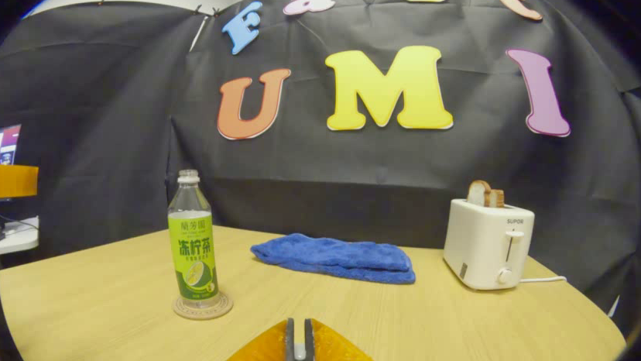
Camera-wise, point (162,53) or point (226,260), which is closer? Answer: point (226,260)
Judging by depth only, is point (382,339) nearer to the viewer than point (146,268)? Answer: yes
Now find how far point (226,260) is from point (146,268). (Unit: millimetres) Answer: 189 millimeters
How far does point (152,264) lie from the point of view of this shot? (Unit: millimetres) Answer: 422 millimeters
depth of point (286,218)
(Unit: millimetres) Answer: 773 millimeters
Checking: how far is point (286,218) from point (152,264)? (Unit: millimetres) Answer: 442 millimeters
